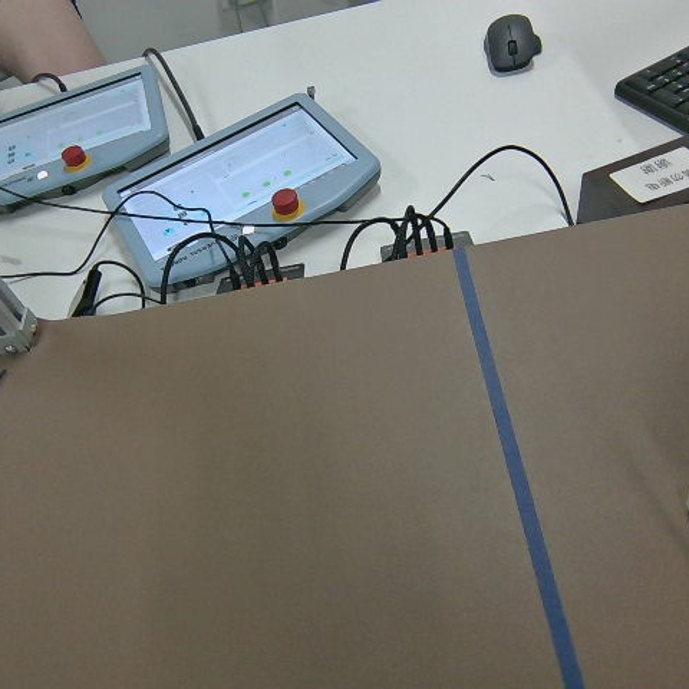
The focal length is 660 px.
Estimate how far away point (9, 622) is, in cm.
42.5
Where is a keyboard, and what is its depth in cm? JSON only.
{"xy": [688, 89], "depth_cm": 75.4}
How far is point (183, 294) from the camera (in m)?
0.72
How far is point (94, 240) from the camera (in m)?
0.82
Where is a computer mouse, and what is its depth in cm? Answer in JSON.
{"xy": [513, 43], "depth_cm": 86.5}
